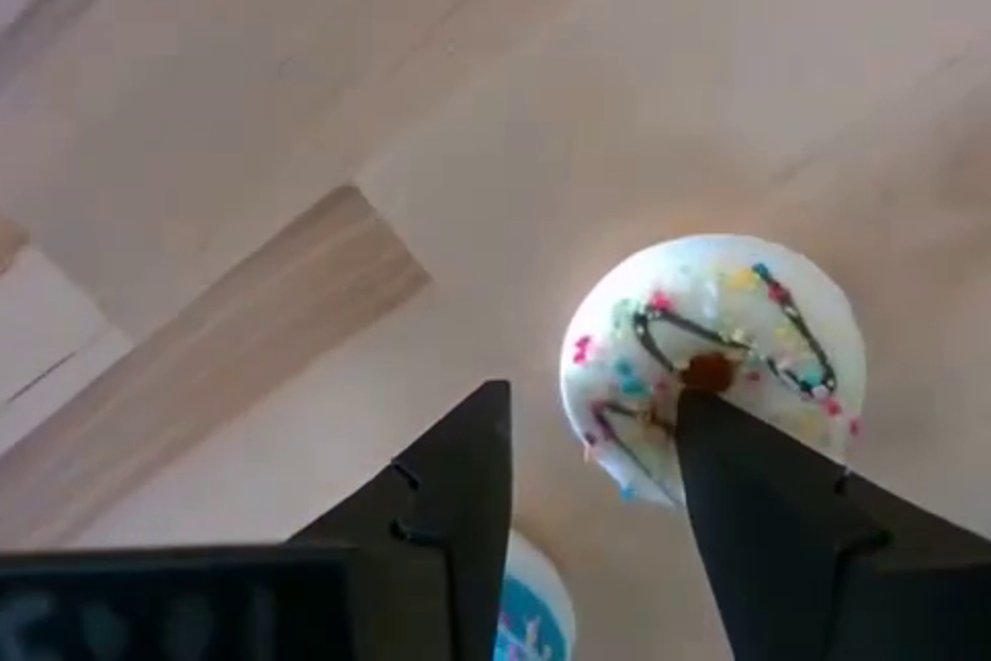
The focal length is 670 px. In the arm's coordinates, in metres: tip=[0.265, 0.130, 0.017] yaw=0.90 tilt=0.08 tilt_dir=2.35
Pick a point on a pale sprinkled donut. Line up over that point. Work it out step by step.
Pale sprinkled donut: pixel (711, 367)
Spot straight below the gripper: (602, 404)
Gap right in the picture: about 0.018 m
Gap up in the picture: about 0.008 m
Picture right, in the arm's axes = (cos(yaw), sin(yaw)) = (cos(0.90), sin(0.90)) = (0.622, 0.783)
Picture up, in the arm's axes = (-sin(yaw), cos(yaw)) = (-0.783, 0.622)
Move = gap right * picture right + gap up * picture up = 0.018 * (0.622, 0.783) + 0.008 * (-0.783, 0.622) = (0.005, 0.019) m
Target = tip + move = (0.265, 0.130) + (0.005, 0.019) = (0.270, 0.149) m
Distance to move = sqrt(0.005^2 + 0.019^2) = 0.01965 m
Already lined up (within 0.02 m)? 0.01965 < 0.02, so yes
